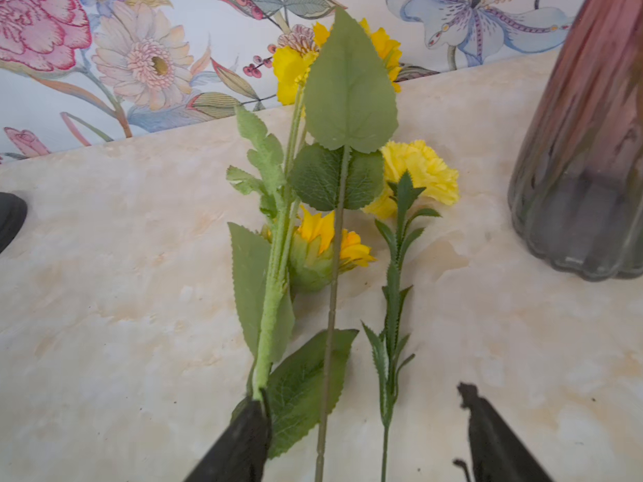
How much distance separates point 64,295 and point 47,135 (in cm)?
29.2

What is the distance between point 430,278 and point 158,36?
380 mm

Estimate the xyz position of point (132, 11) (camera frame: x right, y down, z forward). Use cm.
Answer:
(-19.3, -22.3, 38.1)

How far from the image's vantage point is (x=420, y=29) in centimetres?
35.0

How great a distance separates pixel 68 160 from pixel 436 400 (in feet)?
1.749

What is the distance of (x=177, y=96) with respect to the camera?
1.502 feet

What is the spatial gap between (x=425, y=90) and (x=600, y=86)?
0.760ft

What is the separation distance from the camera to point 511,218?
0.246 m

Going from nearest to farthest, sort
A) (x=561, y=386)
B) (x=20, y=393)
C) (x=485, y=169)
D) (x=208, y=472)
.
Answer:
(x=208, y=472), (x=561, y=386), (x=485, y=169), (x=20, y=393)

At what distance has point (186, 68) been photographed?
0.425 meters

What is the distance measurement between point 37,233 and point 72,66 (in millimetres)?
186

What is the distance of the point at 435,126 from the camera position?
1.047 feet

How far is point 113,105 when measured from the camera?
0.482 metres

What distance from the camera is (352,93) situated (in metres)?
0.256

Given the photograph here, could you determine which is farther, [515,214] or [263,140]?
[263,140]

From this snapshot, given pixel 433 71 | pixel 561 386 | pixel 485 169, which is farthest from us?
pixel 433 71

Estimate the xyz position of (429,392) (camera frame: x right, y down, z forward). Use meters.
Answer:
(0.067, 0.086, 0.209)

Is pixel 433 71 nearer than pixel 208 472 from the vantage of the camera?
No

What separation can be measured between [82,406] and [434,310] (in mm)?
271

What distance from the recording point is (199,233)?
0.349 metres

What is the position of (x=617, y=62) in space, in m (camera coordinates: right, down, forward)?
(0.124, -0.070, 0.127)

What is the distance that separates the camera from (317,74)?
0.838ft
